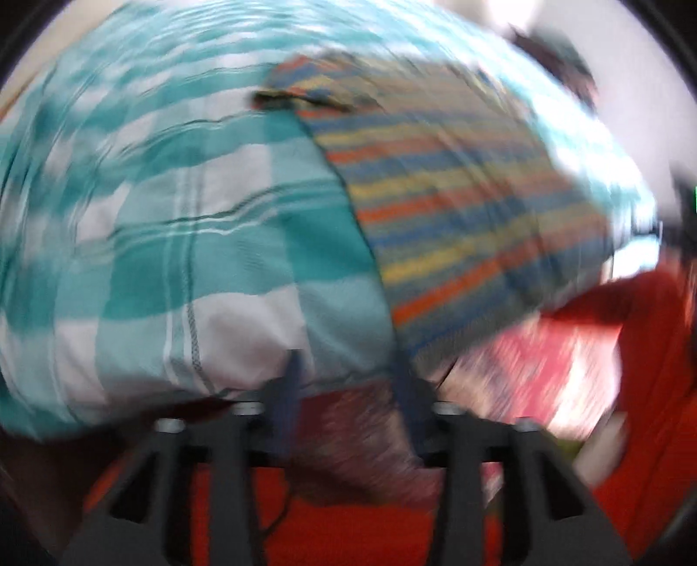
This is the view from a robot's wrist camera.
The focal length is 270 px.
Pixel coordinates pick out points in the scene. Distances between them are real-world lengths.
Prompt: Between the spot at pixel [176, 304] and the spot at pixel [404, 127], what's the distance?
Response: Approximately 30.0 cm

Prompt: Between the spot at pixel [306, 449] and the spot at pixel [474, 317], what's the distance?
Response: Approximately 53.8 cm

Prompt: Between the spot at pixel [550, 298] and the spot at pixel [194, 342], what's the distance?
Response: Approximately 32.7 cm

Prompt: If I'm looking through this camera, how far away is the spot at pixel [550, 298]?
Response: Approximately 22.5 cm

Prompt: Which one is deeper in the image, the spot at pixel [404, 127] or the spot at pixel [194, 342]?
Response: The spot at pixel [404, 127]

Prompt: Which of these is closer to the viewer: the spot at pixel [306, 449] or the spot at pixel [176, 304]?
Response: The spot at pixel [176, 304]

